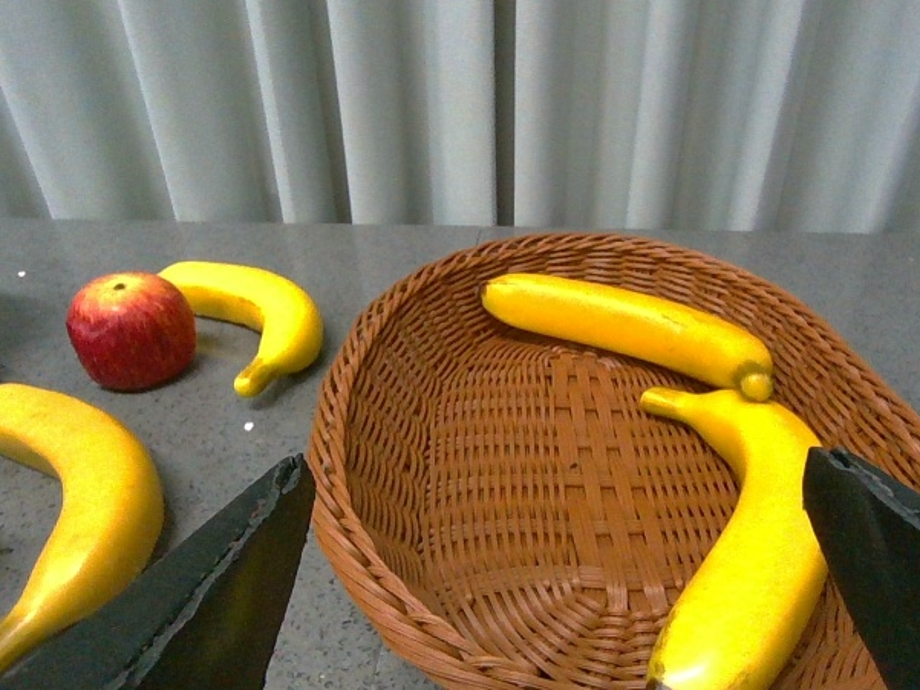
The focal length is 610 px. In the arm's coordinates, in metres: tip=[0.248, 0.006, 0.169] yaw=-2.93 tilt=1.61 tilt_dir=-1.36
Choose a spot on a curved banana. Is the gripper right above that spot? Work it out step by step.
Curved banana: at (752, 554)
Going straight down, the gripper lands: below the image
Error right in the image: about 0.081 m
Error up in the image: about 0.074 m
Image right, in the arm's axes = (cos(yaw), sin(yaw)) = (cos(-2.93), sin(-2.93)) = (-0.978, -0.210)
Image up, in the arm's axes = (-sin(yaw), cos(yaw)) = (0.210, -0.978)
Move = error right * image right + error up * image up = 0.081 * (-0.978, -0.210) + 0.074 * (0.210, -0.978) = (-0.064, -0.089) m
Goal = tip + move = (0.248, 0.006) + (-0.064, -0.089) = (0.184, -0.083) m
Length of the move = sqrt((-0.064)^2 + (-0.089)^2) = 0.110 m
Lined up (within 0.02 m)? 0.110 >= 0.02, so no
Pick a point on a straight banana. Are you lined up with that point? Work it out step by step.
Straight banana: at (626, 328)
Going straight down, the gripper lands: below the image
Error right in the image: about 0.071 m
Error up in the image: about 0.248 m
Image right, in the arm's axes = (cos(yaw), sin(yaw)) = (cos(-2.93), sin(-2.93)) = (-0.978, -0.210)
Image up, in the arm's axes = (-sin(yaw), cos(yaw)) = (0.210, -0.978)
Move = error right * image right + error up * image up = 0.071 * (-0.978, -0.210) + 0.248 * (0.210, -0.978) = (-0.017, -0.257) m
Goal = tip + move = (0.248, 0.006) + (-0.017, -0.257) = (0.231, -0.251) m
Length of the move = sqrt((-0.017)^2 + (-0.257)^2) = 0.258 m
Lined up (within 0.02 m)? 0.258 >= 0.02, so no
